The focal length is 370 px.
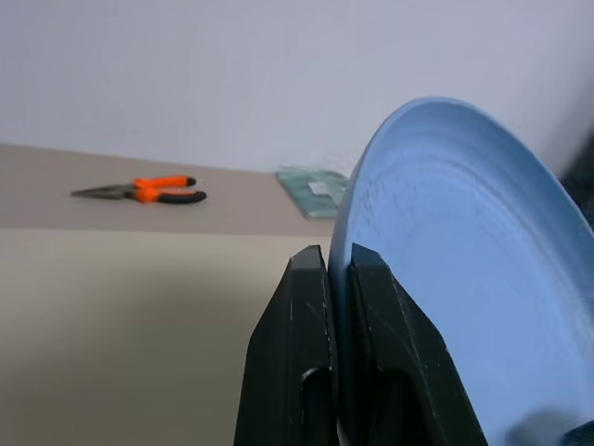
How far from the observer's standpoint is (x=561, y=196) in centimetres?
20.5

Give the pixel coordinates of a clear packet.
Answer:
(316, 190)

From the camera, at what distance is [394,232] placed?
13.7 cm

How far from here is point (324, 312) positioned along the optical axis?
0.221 ft

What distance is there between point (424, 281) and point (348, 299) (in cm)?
7.4

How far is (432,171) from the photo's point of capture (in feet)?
0.540

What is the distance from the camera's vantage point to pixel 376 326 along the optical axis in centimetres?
6.5

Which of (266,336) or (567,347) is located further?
(567,347)

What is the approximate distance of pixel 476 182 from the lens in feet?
0.620

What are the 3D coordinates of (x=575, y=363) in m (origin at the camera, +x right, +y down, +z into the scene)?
(0.145, 0.073, 0.189)

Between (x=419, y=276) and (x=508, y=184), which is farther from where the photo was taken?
(x=508, y=184)

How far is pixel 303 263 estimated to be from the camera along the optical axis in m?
0.080

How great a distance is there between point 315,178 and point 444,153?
488mm

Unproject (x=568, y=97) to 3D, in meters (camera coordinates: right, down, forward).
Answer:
(0.658, -0.312, 0.879)

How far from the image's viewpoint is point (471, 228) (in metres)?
0.177

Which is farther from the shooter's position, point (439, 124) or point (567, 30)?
point (567, 30)

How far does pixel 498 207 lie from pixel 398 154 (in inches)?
3.42

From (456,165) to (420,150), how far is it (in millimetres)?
31
